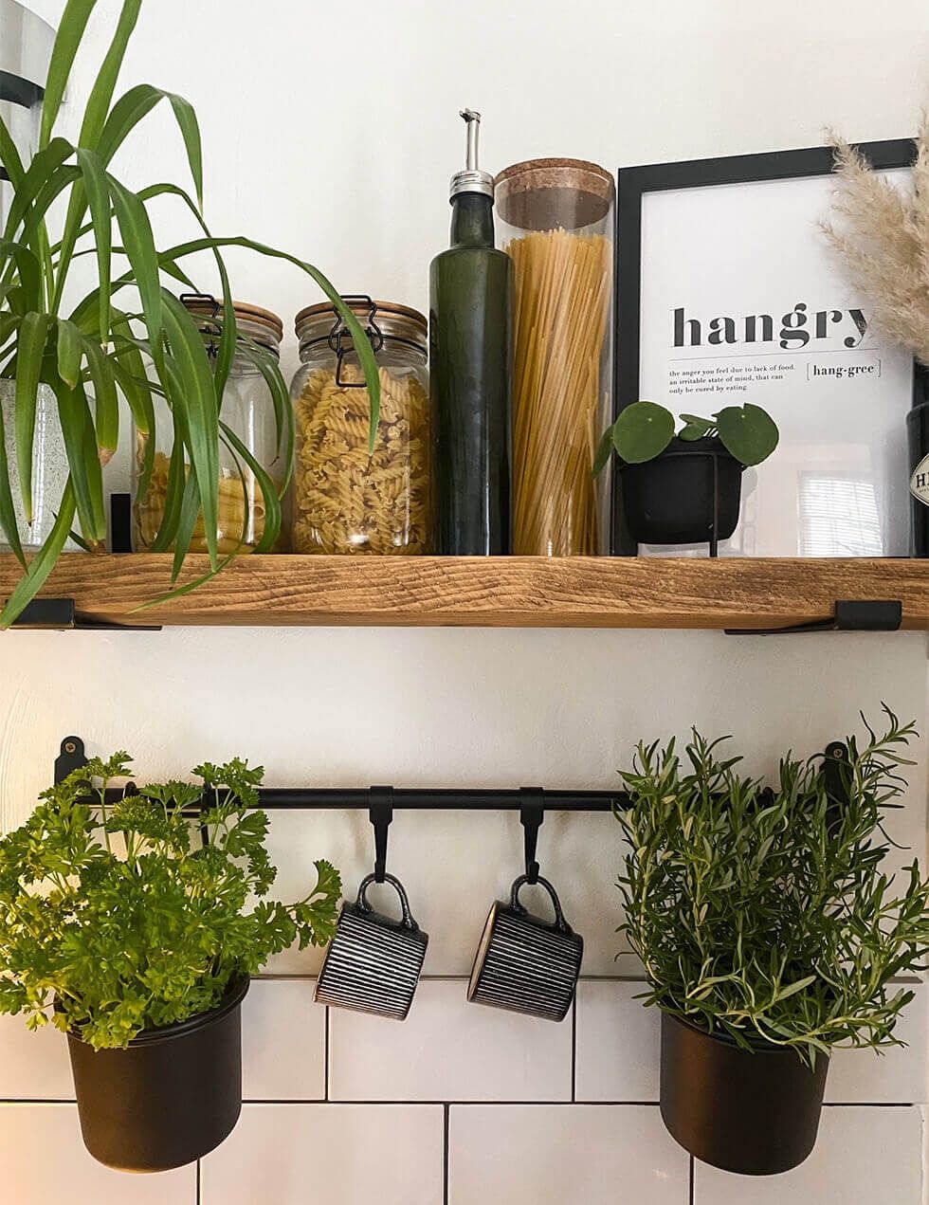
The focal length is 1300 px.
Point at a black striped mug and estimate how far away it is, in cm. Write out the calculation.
Position in the image: (373, 958)
Opposite edges: (361, 1012), (391, 875)
Apparent size = √((391 − 361)² + (1012 − 875)²) = 140 px
True size ≈ 11.1 cm
Distance = focal length × true size ÷ apparent size = 1300 × 11.1 ÷ 140 = 103.1 cm
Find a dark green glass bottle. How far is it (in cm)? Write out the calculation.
Position in the image: (472, 374)
Opposite edges: (469, 110), (472, 555)
Apparent size = √((472 − 469)² + (555 − 110)²) = 445 px
True size ≈ 32.3 cm
Distance = focal length × true size ÷ apparent size = 1300 × 32.3 ÷ 445 = 94.4 cm
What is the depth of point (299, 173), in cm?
111.1
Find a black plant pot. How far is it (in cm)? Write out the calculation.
Position in the image: (161, 1089)
Opposite edges: (84, 1142), (241, 1036)
Apparent size = √((241 − 84)² + (1142 − 1036)²) = 189 px
True size ≈ 13.7 cm
Distance = focal length × true size ÷ apparent size = 1300 × 13.7 ÷ 189 = 94.2 cm
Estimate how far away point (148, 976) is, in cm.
89.8
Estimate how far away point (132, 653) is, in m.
1.108
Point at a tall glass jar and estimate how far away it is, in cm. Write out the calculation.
Position in the image: (560, 351)
Opposite edges: (556, 159), (560, 554)
Apparent size = √((560 − 556)² + (554 − 159)²) = 395 px
True size ≈ 29.3 cm
Distance = focal length × true size ÷ apparent size = 1300 × 29.3 ÷ 395 = 96.4 cm
